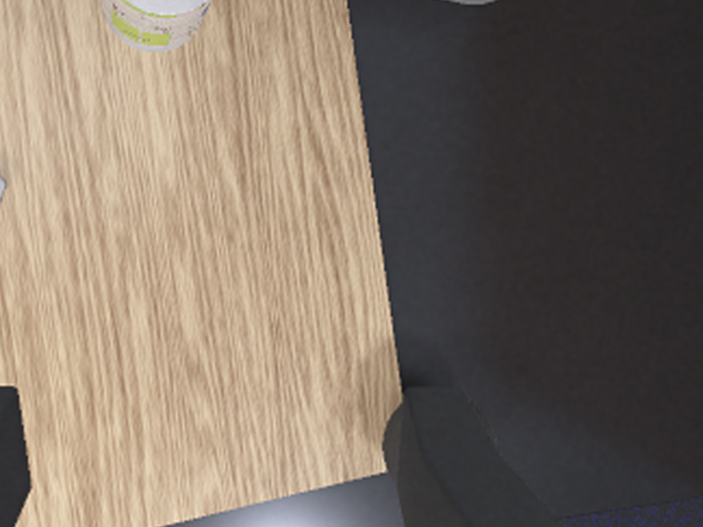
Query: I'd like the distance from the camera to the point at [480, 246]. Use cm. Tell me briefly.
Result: 49.2 cm, roughly.
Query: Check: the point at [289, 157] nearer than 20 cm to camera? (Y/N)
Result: N
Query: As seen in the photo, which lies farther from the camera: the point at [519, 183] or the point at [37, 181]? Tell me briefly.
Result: The point at [519, 183], by depth.
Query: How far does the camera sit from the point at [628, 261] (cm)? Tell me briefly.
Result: 52.8 cm or so.
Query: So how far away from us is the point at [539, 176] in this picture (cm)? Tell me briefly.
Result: Estimated at 50.2 cm.
